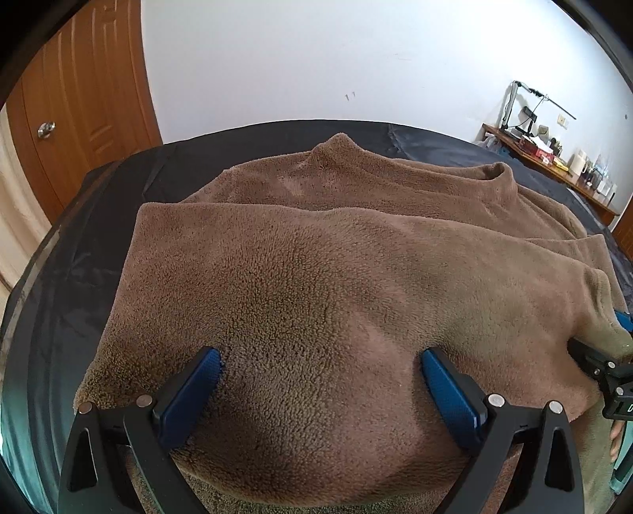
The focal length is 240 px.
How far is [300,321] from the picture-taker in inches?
3.91

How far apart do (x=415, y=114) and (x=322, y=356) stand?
5.360 ft

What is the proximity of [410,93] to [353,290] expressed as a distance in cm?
157.3

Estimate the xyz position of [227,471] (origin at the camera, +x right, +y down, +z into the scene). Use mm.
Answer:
(-37, 77, 67)

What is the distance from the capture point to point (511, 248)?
0.135 meters

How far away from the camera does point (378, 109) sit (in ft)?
3.934

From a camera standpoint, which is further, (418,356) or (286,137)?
(286,137)

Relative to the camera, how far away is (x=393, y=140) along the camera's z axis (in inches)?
12.07

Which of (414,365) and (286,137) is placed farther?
(286,137)

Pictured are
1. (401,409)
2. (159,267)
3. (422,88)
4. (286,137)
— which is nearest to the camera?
(401,409)

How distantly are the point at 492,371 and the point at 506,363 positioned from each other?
11mm

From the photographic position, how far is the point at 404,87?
41.86 inches

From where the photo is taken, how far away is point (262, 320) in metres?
0.101

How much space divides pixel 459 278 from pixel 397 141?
27.7 cm

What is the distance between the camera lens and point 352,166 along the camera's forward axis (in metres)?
0.217

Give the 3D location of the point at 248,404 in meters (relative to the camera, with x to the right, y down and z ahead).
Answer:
(-0.029, 0.051, 0.083)

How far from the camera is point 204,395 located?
0.260ft

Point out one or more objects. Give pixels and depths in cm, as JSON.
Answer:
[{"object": "fuzzy brown fleece sweater", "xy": [336, 277], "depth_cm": 10.9}]
